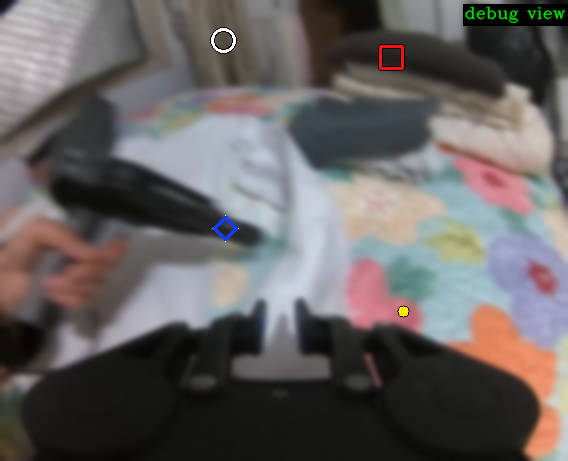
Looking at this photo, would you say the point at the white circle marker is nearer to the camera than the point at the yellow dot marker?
no
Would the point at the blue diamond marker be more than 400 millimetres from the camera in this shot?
no
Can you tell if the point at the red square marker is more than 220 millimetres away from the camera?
yes
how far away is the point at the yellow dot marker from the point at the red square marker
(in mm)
414
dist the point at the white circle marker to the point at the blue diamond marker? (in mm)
1478
